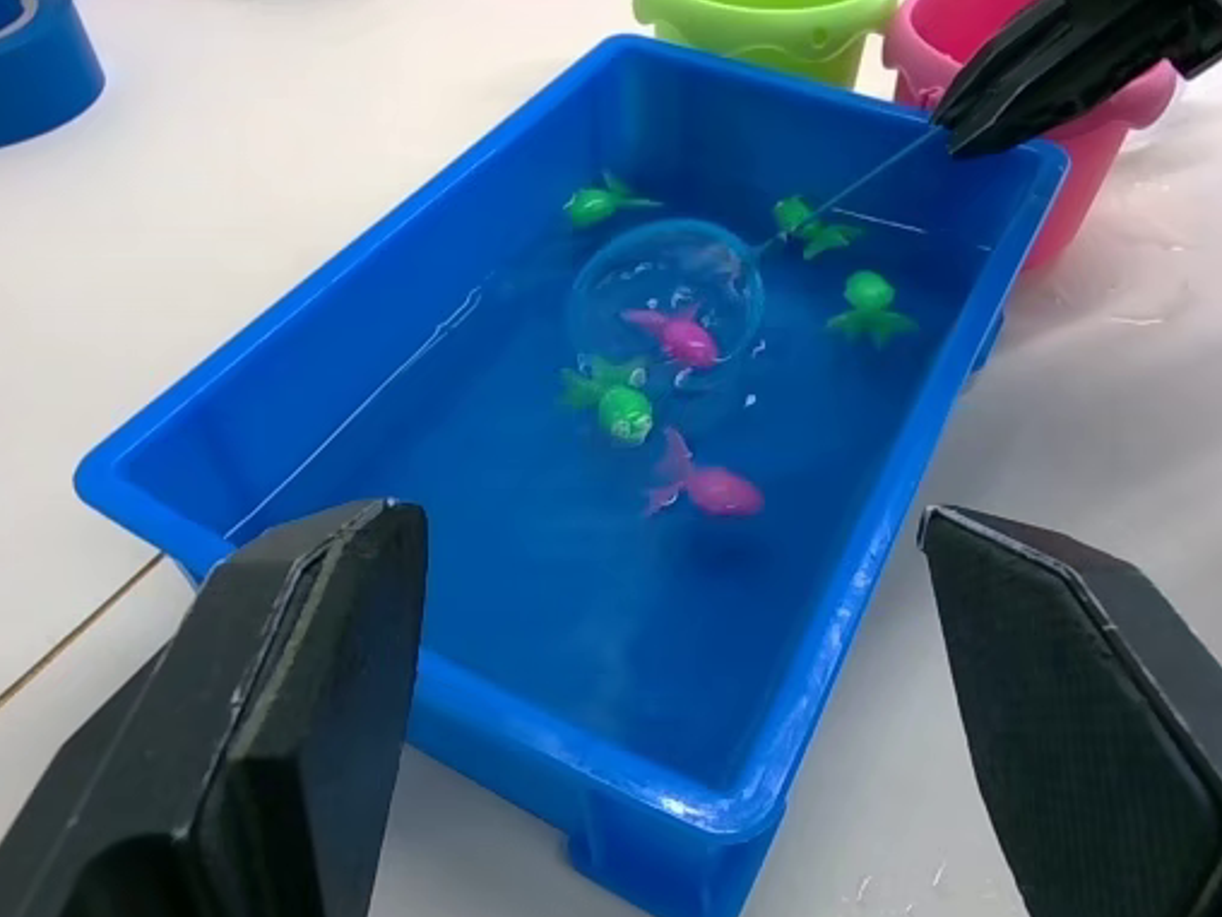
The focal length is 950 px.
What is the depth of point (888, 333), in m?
0.369
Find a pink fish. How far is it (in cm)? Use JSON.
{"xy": [715, 492], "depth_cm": 30.2}
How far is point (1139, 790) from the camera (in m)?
0.062
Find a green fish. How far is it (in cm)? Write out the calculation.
Pixel: (871, 318)
Edge pixels: (845, 297), (912, 329)
Size in pixels = sqrt((912 - 845)^2 + (329 - 297)^2) = 74 px
True size: about 3.0 cm
Distance from the camera = focal length * true size / size in pixels = 950 * 3.0 / 74 = 38.5 cm
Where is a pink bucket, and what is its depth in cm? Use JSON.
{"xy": [924, 22], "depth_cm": 41.6}
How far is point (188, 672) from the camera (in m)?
0.062
